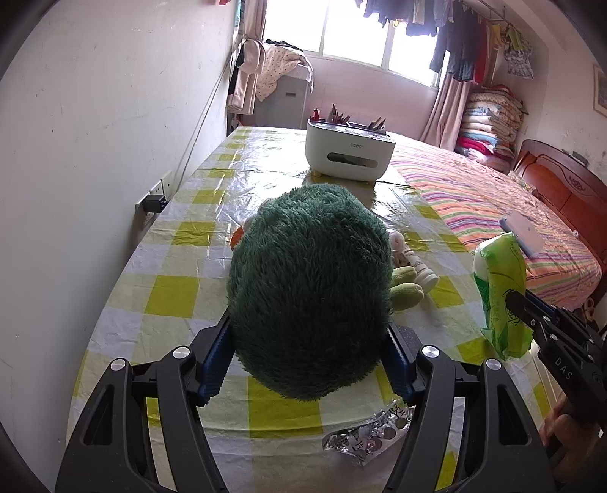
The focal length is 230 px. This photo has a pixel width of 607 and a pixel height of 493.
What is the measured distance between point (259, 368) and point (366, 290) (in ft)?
0.18

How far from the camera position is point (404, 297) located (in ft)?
0.38

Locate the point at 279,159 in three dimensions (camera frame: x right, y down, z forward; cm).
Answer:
(-6.7, -23.7, 58.5)

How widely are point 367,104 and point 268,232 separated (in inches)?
111.57

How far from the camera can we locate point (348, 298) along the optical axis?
0.08m

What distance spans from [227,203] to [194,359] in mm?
342

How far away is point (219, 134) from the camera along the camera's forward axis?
1272 millimetres

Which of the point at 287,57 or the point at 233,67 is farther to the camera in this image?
the point at 287,57

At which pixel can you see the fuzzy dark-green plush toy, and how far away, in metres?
(310, 291), 0.079 metres

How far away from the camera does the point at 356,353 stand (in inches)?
3.14

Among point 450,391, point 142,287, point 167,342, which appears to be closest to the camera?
point 450,391

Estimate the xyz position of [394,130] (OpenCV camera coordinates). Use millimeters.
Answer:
(1107, -1463, 2459)

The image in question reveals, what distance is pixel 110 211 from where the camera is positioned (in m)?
0.41

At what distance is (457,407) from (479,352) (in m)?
0.09

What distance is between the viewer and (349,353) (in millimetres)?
79

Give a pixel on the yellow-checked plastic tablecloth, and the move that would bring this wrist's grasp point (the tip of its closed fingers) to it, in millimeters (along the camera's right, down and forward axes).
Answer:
(171, 291), offset (-145, 11, 93)

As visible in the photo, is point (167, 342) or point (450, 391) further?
point (167, 342)

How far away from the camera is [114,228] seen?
0.43 meters

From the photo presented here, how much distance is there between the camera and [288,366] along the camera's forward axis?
0.08 metres
